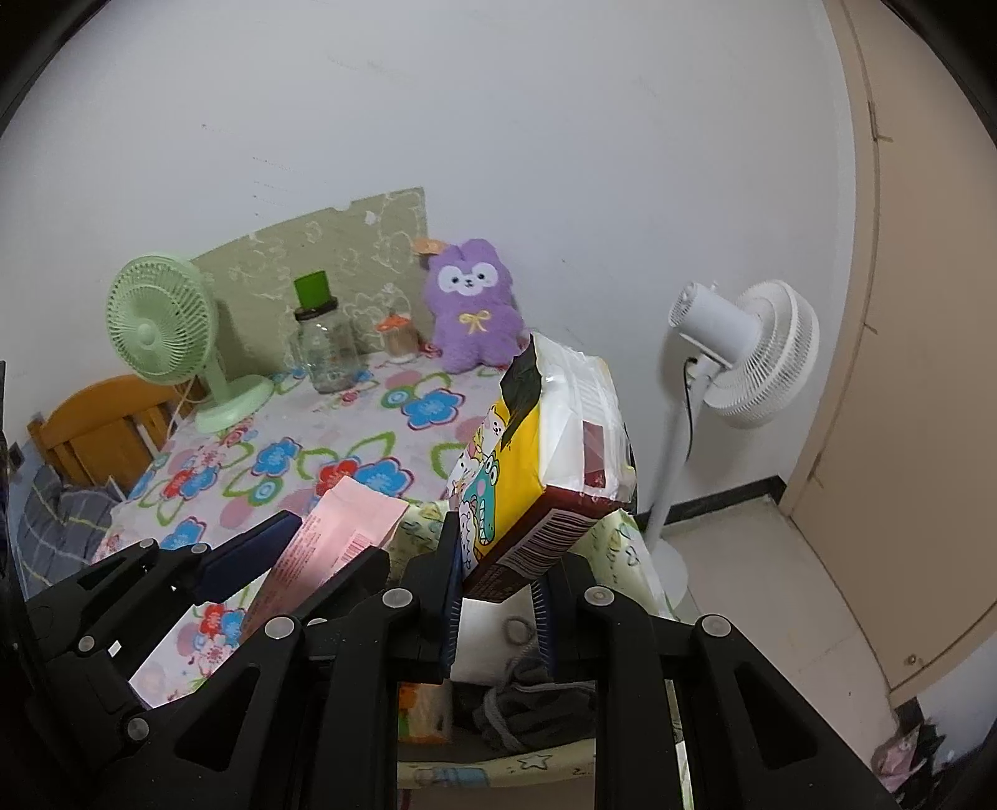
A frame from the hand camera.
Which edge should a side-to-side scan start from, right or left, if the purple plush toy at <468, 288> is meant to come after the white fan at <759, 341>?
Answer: right
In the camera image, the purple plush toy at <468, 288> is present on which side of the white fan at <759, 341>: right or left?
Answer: left
